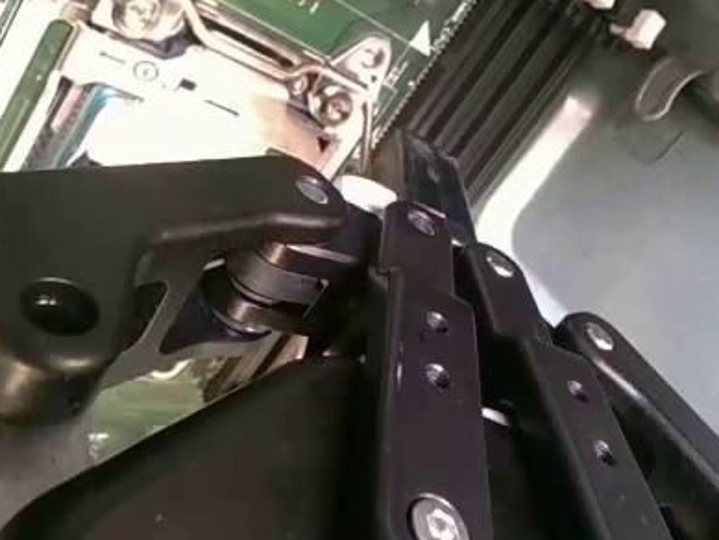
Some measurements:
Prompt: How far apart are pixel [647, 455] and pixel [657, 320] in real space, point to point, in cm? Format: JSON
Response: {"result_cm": 7.5}

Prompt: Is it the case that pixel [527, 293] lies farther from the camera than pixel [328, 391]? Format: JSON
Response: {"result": true}

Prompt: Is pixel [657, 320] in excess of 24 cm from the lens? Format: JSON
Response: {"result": false}

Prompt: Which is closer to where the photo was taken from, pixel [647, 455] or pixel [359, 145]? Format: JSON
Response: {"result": "pixel [647, 455]"}

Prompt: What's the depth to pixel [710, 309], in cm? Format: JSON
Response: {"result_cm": 16.1}

